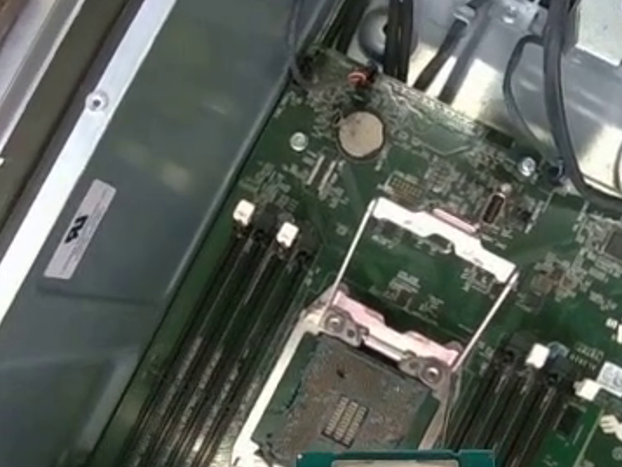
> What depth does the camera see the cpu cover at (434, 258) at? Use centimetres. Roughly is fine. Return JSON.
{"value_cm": 30}
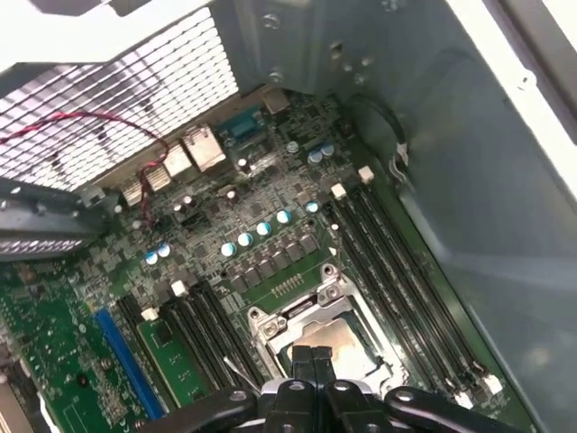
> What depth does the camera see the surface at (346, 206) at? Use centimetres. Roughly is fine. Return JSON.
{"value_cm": 23}
